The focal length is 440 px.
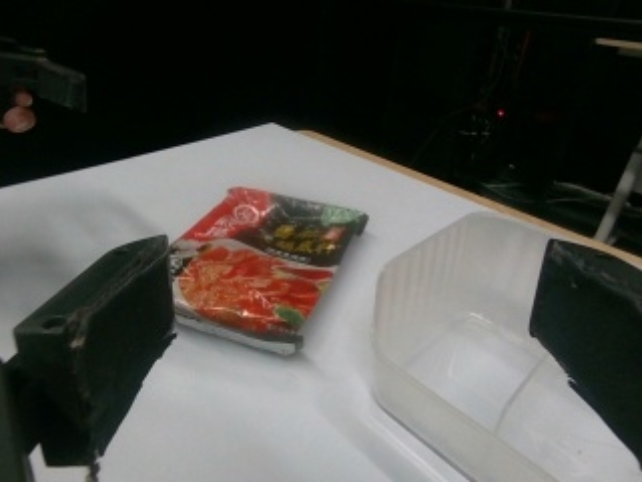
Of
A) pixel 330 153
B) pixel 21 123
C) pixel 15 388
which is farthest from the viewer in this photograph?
pixel 330 153

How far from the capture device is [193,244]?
368 mm

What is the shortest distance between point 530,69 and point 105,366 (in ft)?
7.706

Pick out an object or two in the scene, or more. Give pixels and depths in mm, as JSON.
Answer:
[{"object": "packet", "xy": [267, 268], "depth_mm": 346}]

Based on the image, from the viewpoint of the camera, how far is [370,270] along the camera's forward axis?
0.413m

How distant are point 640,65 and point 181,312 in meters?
2.225

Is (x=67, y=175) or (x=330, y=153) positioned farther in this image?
(x=330, y=153)

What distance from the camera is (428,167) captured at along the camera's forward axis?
1820mm

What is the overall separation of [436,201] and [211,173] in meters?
0.293

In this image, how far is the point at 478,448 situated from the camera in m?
0.222

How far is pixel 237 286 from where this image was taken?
0.317 metres

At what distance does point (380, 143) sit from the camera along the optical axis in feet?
5.457

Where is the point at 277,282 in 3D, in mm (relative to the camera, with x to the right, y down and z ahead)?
(-33, 31, 329)

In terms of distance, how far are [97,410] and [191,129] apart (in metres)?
1.374

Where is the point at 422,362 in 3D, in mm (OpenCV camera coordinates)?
(73, 88, 318)

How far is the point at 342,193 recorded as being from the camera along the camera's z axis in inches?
21.56

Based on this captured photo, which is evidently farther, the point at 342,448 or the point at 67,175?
the point at 67,175

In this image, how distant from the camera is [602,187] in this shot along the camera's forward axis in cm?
211.2
